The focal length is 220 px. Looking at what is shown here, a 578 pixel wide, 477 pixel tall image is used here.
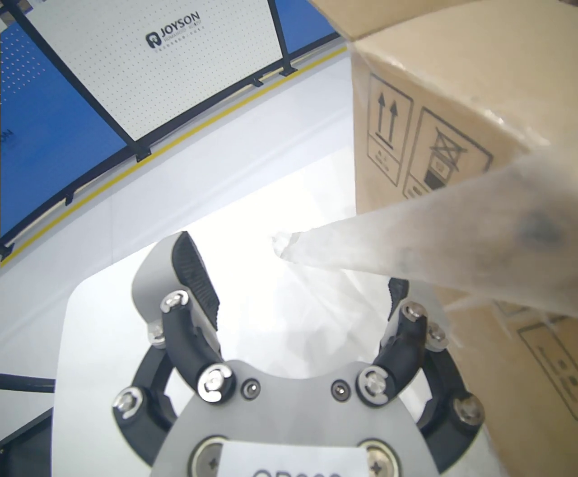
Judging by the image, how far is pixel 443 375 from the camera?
0.229 ft

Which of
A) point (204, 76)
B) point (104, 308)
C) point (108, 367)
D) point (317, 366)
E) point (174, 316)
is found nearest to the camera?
point (174, 316)

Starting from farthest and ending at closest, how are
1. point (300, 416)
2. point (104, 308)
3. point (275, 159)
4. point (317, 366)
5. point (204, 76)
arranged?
point (204, 76), point (275, 159), point (104, 308), point (317, 366), point (300, 416)

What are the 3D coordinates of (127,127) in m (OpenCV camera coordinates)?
(-1.317, -0.875, 1.623)

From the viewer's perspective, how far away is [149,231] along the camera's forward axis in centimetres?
127.4

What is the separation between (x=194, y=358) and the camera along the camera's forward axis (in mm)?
69

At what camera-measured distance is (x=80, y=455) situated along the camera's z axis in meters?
0.18

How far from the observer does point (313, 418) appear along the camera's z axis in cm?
5.5

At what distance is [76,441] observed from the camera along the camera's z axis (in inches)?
7.35

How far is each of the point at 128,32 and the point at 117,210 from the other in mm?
1168

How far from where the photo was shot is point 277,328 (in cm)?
19.8

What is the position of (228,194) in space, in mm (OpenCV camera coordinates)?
(-387, -265, 1269)

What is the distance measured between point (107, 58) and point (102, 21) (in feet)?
0.67

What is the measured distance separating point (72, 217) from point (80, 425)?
207.2cm

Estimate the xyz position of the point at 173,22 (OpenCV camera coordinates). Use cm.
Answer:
(-82.1, -146.1, 134.2)

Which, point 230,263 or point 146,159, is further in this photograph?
point 146,159

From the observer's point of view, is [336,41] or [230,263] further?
[336,41]

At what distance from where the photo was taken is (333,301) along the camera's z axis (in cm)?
19.7

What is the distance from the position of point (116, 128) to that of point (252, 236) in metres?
2.04

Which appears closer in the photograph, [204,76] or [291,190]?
[291,190]

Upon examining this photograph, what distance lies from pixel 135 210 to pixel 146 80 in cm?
96.7

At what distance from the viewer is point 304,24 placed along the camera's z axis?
1.72 metres

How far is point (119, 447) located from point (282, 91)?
2.12 m
